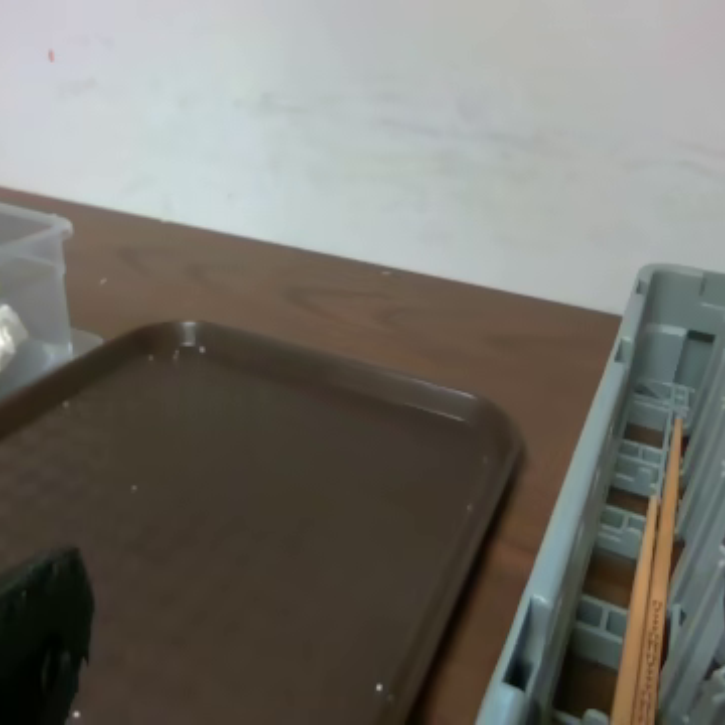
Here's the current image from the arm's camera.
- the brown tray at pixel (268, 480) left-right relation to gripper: Left
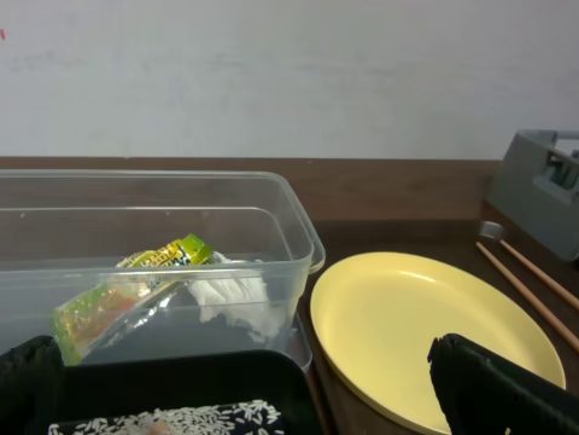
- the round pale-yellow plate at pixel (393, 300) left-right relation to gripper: Right
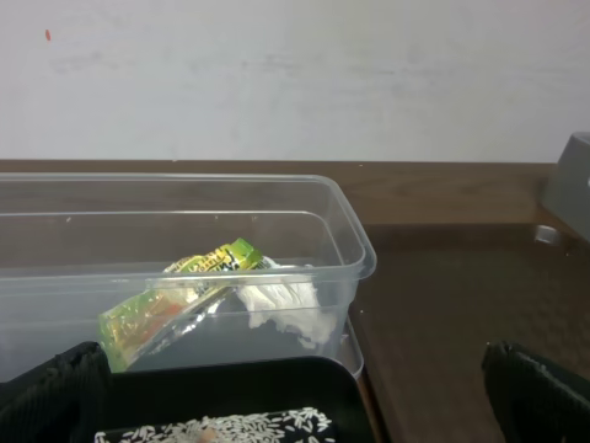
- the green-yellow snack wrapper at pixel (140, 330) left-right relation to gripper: Left
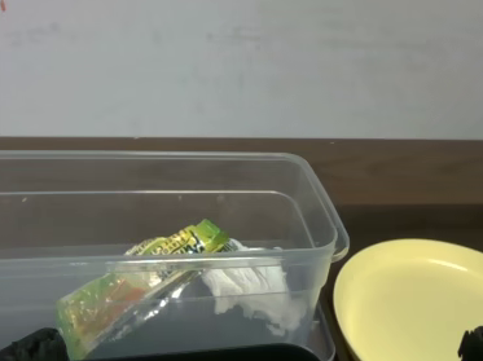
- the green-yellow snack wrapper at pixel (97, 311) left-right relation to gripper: Left
